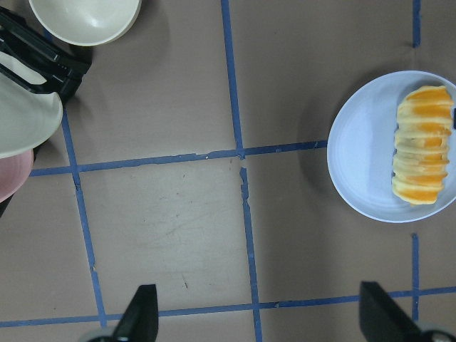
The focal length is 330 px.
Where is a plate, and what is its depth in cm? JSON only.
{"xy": [360, 157], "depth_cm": 47.0}
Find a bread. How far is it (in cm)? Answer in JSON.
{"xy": [423, 147], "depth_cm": 42.1}
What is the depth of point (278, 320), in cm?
53.1
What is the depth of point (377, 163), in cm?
47.2
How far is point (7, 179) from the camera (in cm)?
41.3
